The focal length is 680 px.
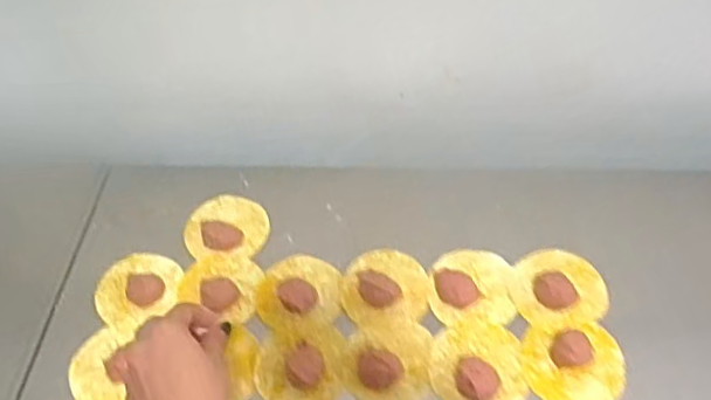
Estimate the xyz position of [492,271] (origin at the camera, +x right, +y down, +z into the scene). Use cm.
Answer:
(12.8, 6.7, 63.1)

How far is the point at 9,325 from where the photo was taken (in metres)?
0.68

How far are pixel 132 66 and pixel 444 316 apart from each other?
436 mm

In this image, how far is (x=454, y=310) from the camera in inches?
24.07

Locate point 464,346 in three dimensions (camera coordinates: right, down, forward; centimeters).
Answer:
(9.5, 12.8, 59.1)

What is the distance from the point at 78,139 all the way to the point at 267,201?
24.5 cm

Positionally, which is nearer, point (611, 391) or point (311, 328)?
point (611, 391)

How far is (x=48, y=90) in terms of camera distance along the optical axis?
0.76m

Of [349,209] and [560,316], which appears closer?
[560,316]

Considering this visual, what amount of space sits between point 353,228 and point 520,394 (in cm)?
23.1

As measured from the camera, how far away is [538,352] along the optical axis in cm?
58.3

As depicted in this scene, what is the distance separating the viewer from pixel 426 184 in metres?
0.71

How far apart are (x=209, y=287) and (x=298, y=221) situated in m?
0.11

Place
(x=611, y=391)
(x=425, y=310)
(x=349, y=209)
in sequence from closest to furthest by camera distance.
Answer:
1. (x=611, y=391)
2. (x=425, y=310)
3. (x=349, y=209)

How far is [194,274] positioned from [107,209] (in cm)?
13.4

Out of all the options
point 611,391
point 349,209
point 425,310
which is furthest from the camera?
point 349,209

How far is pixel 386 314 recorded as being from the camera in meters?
0.61

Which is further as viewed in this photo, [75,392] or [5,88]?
[5,88]

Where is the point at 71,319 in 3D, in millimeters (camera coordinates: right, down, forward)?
(-264, 112, 631)

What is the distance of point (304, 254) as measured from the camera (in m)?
0.66

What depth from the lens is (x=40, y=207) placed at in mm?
754

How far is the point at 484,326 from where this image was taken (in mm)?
600

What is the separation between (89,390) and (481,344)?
344 millimetres
